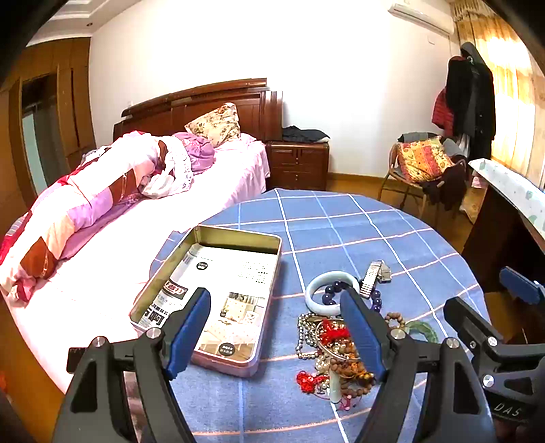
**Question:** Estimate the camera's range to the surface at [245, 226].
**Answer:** 405 millimeters

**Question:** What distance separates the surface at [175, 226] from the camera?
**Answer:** 686 millimeters

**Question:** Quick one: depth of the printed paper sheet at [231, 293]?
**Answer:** 280 millimeters

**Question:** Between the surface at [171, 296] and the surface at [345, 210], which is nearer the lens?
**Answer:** the surface at [171, 296]

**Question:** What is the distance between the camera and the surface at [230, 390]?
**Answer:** 170 millimeters

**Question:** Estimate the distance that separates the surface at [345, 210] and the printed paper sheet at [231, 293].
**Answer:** 311 millimeters

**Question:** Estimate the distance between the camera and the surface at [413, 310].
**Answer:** 240 millimeters

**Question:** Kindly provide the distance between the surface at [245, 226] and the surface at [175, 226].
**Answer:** 407 millimeters

